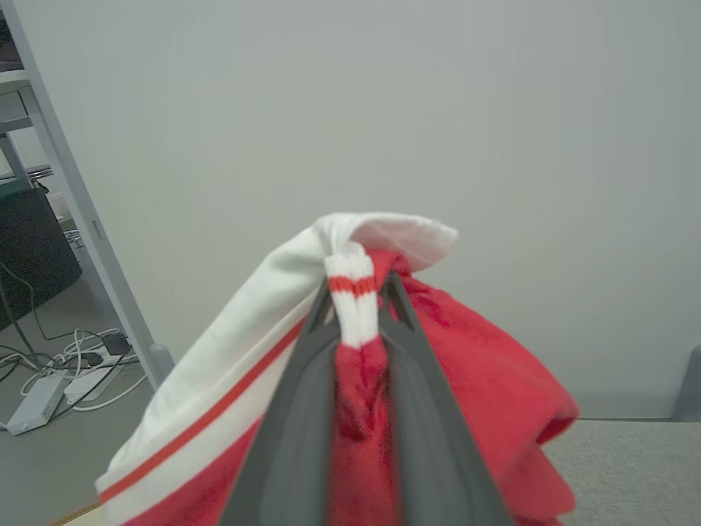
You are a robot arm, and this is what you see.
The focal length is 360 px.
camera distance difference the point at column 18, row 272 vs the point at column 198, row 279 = 75.7 cm
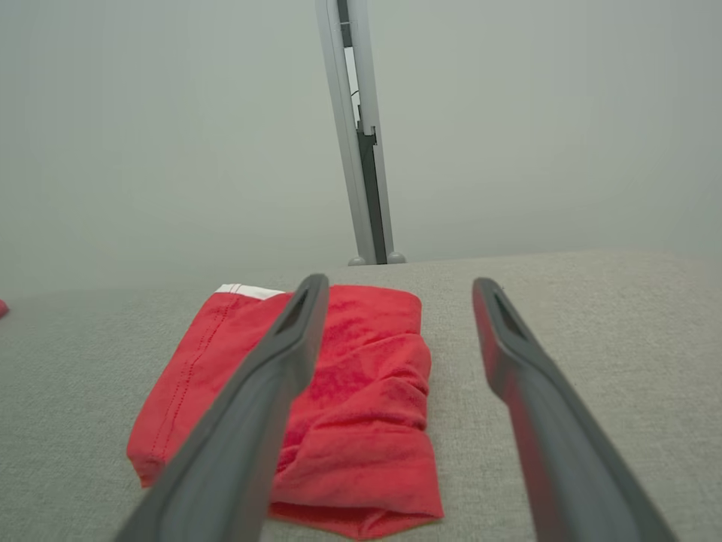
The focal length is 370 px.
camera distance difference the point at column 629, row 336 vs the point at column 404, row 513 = 8.6 cm
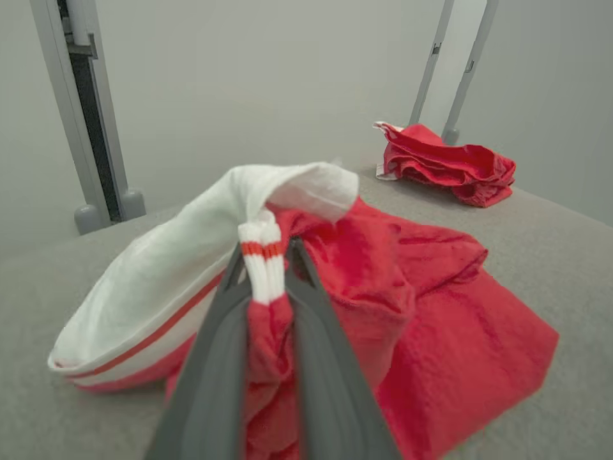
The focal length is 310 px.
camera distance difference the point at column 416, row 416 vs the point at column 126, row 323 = 2.2 cm
